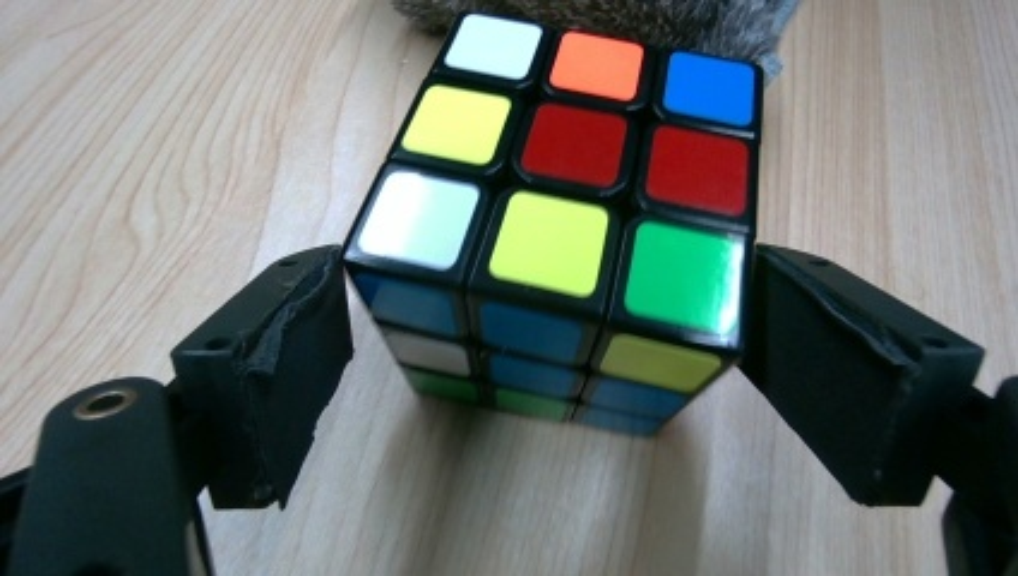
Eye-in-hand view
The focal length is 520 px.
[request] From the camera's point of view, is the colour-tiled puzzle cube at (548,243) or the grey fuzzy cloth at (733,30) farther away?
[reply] grey fuzzy cloth
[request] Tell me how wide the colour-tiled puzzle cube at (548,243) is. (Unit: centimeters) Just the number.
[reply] 5.5
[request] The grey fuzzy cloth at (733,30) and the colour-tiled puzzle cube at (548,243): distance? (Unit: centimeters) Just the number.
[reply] 10.2
